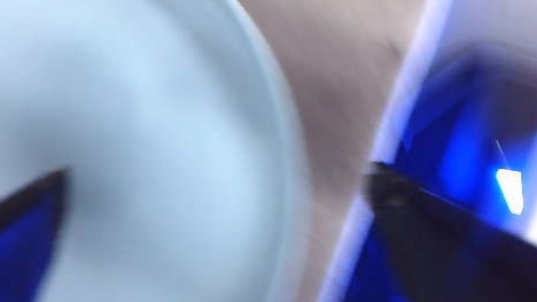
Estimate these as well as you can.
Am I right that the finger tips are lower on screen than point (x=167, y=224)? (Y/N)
N

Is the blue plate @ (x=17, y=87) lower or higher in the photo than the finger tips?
higher

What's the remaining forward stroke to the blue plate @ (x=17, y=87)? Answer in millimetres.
86 millimetres

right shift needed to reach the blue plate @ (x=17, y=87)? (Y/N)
N

